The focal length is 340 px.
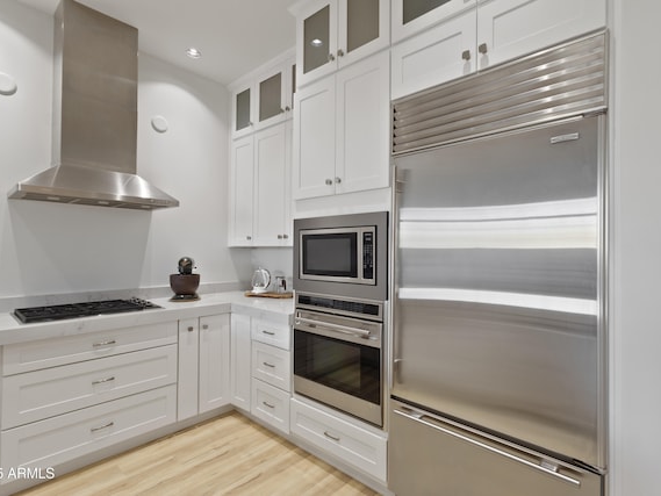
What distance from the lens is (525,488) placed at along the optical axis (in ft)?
4.05

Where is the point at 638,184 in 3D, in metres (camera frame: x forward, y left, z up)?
(1.04, -0.97, 0.20)

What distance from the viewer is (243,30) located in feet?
8.33

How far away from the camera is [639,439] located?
103cm

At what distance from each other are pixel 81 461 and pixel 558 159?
291 centimetres

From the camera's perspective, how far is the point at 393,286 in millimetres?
1687

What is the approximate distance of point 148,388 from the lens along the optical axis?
2301 mm

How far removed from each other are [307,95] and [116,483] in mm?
2507

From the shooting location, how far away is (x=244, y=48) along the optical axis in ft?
9.08

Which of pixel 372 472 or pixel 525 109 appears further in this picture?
pixel 372 472

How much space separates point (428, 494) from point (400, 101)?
1840 millimetres

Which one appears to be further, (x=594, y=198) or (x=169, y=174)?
(x=169, y=174)

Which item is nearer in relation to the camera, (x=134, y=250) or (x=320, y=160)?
(x=320, y=160)

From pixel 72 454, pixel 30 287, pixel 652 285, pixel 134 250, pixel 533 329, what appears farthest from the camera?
pixel 134 250

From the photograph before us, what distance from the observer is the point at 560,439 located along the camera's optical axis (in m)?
1.17

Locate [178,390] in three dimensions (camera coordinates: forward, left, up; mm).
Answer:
(2440, 1061, -1002)

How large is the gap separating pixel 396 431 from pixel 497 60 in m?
1.70

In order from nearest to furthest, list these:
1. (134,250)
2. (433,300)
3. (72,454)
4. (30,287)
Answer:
(433,300)
(72,454)
(30,287)
(134,250)

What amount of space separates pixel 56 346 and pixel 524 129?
8.39 ft

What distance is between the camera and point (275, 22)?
8.03 ft

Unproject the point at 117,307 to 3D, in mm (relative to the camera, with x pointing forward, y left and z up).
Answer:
(2356, 1424, -399)

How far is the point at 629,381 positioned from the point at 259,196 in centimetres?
270

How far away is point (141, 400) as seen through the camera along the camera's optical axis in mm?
2269
